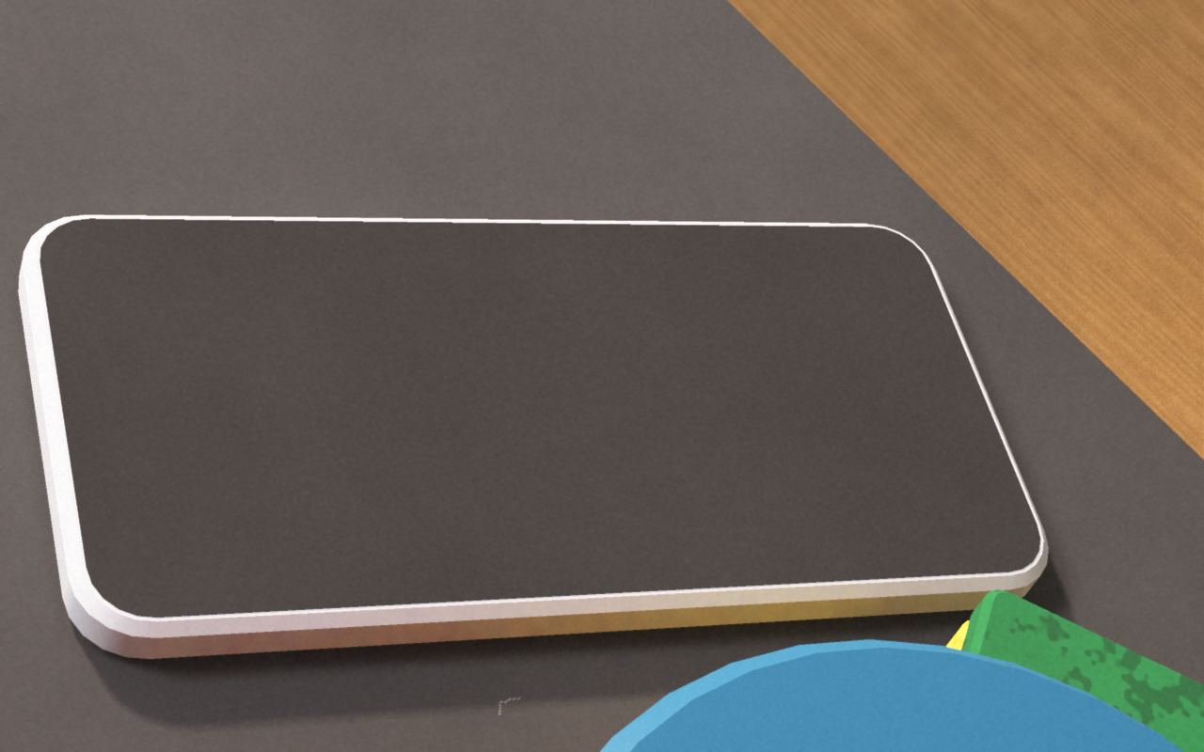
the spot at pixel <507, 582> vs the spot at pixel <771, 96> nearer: The spot at pixel <507, 582>.
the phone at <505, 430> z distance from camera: 33.6 centimetres.
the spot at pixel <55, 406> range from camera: 31.6 centimetres.
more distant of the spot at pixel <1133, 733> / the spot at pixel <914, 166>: The spot at pixel <914, 166>.
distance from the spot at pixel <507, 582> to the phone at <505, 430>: 2.5 centimetres.
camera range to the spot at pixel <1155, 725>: 29.8 centimetres.
